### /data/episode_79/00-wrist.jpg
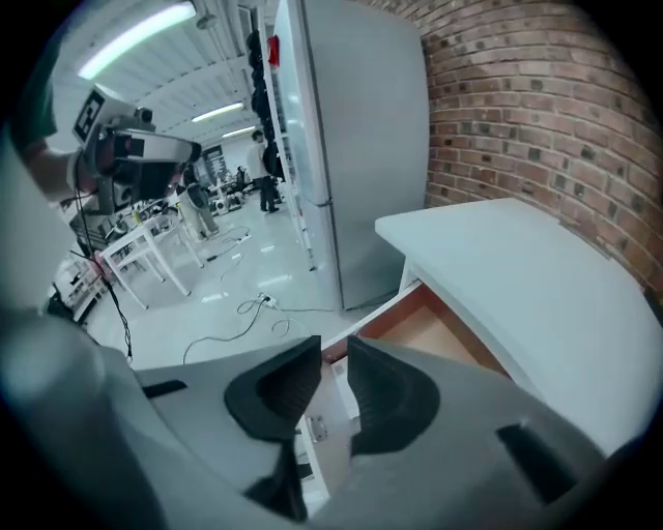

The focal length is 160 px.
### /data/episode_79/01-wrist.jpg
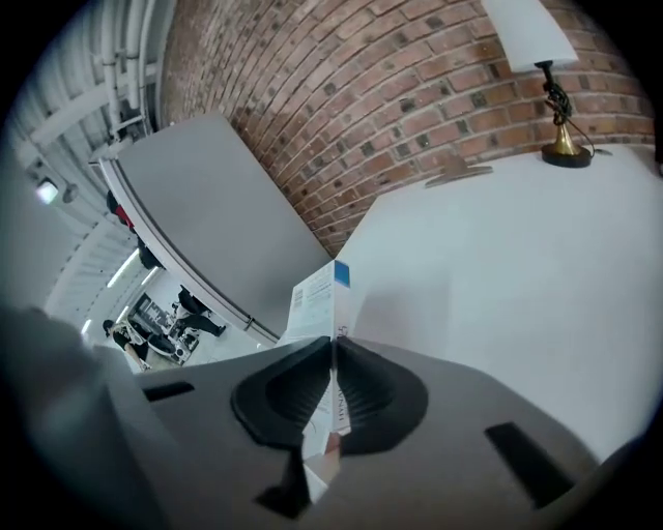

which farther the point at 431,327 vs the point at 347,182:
the point at 347,182
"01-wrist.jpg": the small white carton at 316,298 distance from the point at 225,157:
0.717 meters
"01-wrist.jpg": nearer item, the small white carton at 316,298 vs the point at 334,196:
the small white carton at 316,298
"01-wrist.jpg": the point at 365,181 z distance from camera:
0.532 meters
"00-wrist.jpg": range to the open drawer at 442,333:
0.271 meters
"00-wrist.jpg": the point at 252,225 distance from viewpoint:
2.427 meters
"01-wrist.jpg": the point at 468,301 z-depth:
0.136 meters
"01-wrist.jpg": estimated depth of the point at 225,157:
0.492 meters
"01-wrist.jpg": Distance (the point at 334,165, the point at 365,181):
0.136 meters
